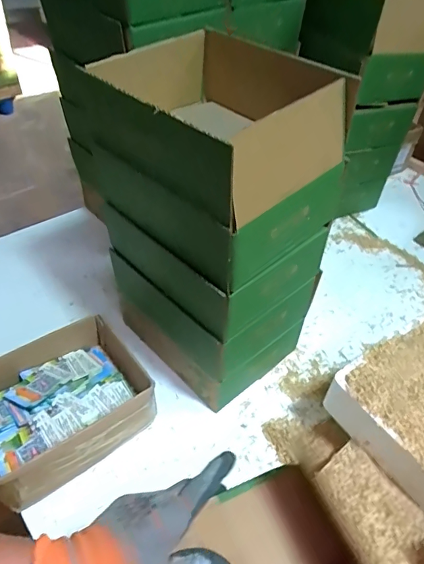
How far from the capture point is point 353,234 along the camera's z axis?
101.3 centimetres

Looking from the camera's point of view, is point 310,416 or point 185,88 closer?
point 185,88

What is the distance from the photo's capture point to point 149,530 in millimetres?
349

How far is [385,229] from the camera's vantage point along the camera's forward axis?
1.020 m

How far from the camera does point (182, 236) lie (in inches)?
20.02

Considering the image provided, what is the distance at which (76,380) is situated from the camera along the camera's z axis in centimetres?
66.6

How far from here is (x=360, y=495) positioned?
528mm

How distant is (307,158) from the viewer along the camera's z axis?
0.469 metres

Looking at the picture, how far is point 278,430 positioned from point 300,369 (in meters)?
0.126

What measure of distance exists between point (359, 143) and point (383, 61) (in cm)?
15.4

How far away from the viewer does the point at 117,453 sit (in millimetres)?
628

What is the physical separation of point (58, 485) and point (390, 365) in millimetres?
464

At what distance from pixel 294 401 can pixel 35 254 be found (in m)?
0.608

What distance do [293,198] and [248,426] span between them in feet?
1.209

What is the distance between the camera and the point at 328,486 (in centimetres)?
53.7

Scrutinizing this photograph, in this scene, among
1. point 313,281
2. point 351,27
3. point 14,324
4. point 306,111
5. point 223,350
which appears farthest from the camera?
point 14,324

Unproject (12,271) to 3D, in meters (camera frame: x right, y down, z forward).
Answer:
(-0.417, -0.023, 0.916)

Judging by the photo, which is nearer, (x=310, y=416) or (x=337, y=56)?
(x=310, y=416)

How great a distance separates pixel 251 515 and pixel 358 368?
0.819 ft

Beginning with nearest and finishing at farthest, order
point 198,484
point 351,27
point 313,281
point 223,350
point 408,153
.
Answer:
point 198,484 → point 223,350 → point 313,281 → point 351,27 → point 408,153

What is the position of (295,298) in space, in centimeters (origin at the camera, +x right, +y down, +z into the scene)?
(12.1, 2.4, 63.1)

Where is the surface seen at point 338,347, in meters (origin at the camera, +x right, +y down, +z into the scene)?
(0.227, 0.117, 0.783)

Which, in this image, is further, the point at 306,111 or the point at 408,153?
the point at 408,153
